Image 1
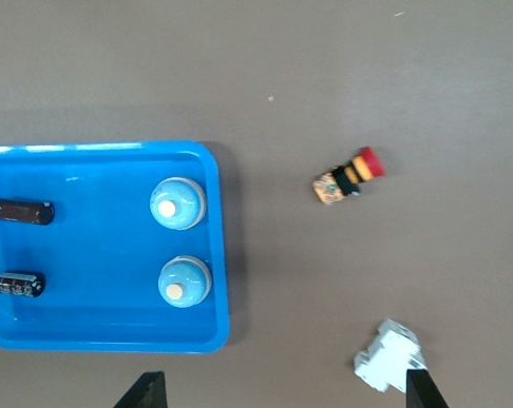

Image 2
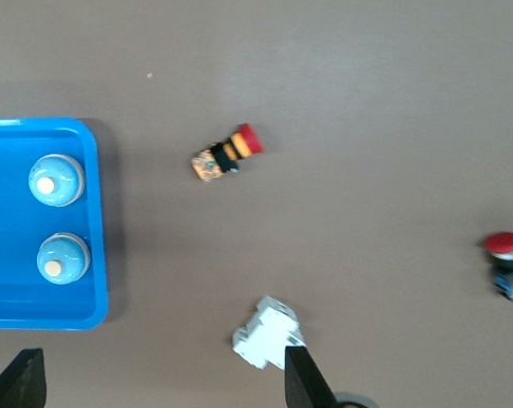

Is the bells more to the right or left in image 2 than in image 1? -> left
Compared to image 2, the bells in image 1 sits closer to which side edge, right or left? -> right
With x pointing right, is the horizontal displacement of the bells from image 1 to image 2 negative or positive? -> negative
